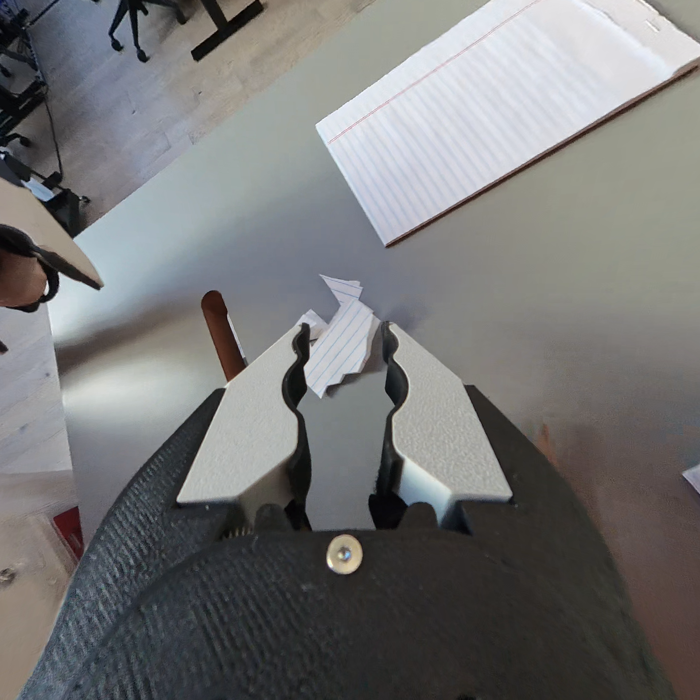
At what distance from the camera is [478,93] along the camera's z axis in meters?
0.200

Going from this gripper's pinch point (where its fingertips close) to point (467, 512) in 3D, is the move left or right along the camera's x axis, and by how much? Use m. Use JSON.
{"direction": "right", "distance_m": 0.025}

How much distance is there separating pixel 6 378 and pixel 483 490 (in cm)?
286.5

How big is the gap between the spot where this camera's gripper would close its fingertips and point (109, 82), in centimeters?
344.5

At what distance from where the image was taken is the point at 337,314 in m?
0.201

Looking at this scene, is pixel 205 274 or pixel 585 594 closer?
pixel 585 594

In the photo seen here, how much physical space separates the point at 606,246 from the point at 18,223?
303 millimetres

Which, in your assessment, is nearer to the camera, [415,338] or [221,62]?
[415,338]

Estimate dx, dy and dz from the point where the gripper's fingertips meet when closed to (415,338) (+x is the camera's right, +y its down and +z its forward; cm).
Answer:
(4.2, 0.6, 3.1)

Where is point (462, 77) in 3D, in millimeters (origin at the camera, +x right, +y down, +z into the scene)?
(79, -191, 206)

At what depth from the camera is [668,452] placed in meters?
0.139

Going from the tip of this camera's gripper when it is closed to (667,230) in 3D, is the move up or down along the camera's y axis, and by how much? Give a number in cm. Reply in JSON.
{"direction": "up", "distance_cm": 5.0}

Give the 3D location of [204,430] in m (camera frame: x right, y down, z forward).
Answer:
(-0.039, 0.021, 0.078)

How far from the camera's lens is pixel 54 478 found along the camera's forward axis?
0.258m

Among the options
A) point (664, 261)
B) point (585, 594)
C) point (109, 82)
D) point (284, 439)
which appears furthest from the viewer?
point (109, 82)

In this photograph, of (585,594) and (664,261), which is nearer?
(585,594)

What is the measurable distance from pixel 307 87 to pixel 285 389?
11.23 inches

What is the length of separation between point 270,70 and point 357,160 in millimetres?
2210

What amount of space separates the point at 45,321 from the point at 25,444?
0.742 m

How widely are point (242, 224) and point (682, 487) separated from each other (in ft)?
1.027

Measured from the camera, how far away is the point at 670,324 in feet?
0.486

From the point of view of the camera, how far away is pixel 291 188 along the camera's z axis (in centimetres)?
23.5

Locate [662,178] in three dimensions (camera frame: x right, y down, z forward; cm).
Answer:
(17.2, -9.5, 16.2)

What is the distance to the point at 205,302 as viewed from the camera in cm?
23.8

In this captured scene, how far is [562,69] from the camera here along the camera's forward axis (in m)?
0.186

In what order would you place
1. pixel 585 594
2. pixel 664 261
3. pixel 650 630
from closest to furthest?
pixel 585 594, pixel 650 630, pixel 664 261

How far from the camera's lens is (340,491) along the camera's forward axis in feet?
0.585
